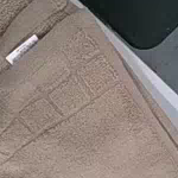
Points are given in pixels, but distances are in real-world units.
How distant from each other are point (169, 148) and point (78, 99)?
0.361ft

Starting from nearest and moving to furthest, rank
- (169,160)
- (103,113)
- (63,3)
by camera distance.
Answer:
(63,3) < (103,113) < (169,160)

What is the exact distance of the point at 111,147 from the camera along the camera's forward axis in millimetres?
249

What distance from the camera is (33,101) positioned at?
0.679 ft

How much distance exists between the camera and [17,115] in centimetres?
20.7

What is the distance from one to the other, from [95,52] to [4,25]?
7.2cm

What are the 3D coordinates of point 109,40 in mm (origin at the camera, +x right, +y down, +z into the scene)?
(16, -38, 205)

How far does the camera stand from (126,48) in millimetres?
224

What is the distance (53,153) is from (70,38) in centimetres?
10.8

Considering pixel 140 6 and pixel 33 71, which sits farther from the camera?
pixel 140 6

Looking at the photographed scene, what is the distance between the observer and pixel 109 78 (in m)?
0.216

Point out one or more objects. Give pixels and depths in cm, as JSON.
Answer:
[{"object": "towel", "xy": [75, 121], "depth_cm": 22.6}]

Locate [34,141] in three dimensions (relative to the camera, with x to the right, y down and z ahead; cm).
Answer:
(-4.8, 4.7, 22.5)

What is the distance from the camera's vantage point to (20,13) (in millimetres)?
184

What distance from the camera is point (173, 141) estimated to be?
0.873 ft

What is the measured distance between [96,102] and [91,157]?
0.199 feet

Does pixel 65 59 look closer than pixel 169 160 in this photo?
Yes

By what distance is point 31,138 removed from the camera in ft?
0.729
